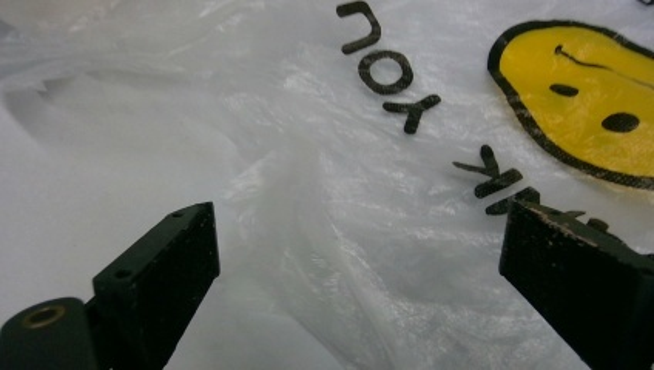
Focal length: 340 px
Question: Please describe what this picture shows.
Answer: The picture shows a crumpled, translucent white plastic bag printed with black lettering and an upside-down yellow smiley face, viewed between the two dark jaws of a gripper.

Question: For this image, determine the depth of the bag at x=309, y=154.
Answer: Roughly 15.2 centimetres from the viewpoint.

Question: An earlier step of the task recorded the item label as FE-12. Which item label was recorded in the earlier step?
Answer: FE-12

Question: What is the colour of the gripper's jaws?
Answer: The gripper's jaws are black.

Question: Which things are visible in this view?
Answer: A printed plastic bag and two gripper jaws.

